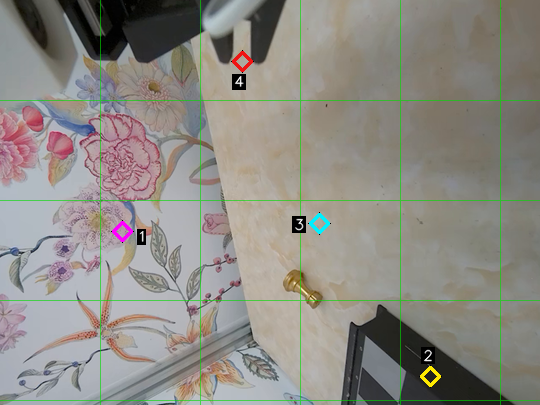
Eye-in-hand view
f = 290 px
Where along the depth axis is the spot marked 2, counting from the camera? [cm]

~21.5 centimetres.

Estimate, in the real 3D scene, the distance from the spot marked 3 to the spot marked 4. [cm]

~21.7 centimetres.

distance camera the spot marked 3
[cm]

~32.4 centimetres.

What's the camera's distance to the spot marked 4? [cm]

~36.9 centimetres.

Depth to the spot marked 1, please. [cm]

~52.9 centimetres.

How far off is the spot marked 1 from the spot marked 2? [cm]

~51.3 centimetres.

